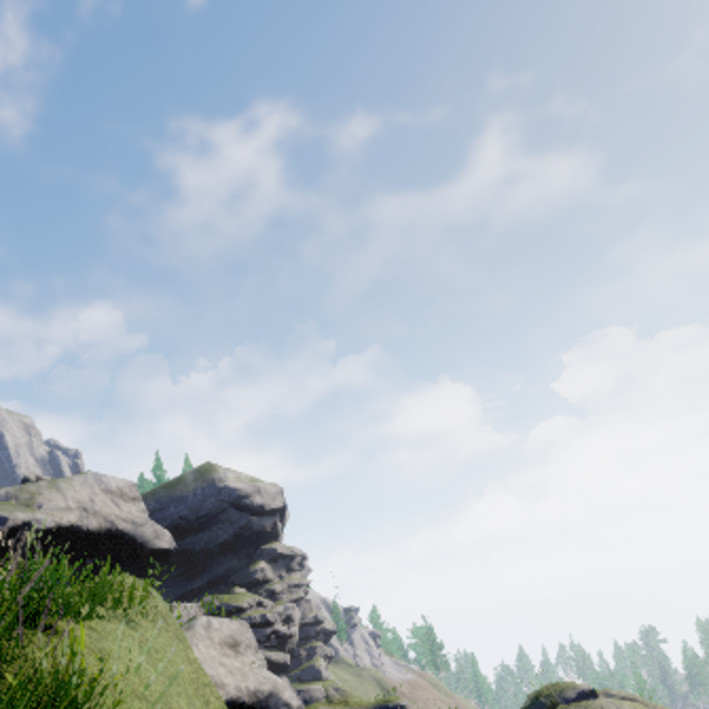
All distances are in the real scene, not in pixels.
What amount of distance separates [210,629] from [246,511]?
57.1 metres

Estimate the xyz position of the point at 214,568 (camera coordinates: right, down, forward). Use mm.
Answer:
(-14865, 23141, 67190)

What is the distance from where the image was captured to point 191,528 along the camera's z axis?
66.0 m

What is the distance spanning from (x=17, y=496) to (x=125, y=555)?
419 inches

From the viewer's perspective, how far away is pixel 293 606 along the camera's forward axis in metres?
67.5

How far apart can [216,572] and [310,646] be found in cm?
1421

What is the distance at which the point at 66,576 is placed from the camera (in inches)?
261

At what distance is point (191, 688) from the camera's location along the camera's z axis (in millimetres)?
9355

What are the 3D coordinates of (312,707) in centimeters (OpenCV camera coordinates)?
(-150, 1201, 2139)

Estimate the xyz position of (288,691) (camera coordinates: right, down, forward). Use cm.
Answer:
(-141, 709, 1323)

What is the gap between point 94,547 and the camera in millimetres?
53883

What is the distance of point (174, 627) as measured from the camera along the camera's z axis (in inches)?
434

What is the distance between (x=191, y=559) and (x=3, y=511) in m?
24.5

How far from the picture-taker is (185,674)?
965cm

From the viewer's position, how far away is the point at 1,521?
146ft

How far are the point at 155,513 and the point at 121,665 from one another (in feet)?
206

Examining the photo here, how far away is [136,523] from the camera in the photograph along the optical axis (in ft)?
186

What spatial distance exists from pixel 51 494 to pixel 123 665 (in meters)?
51.7
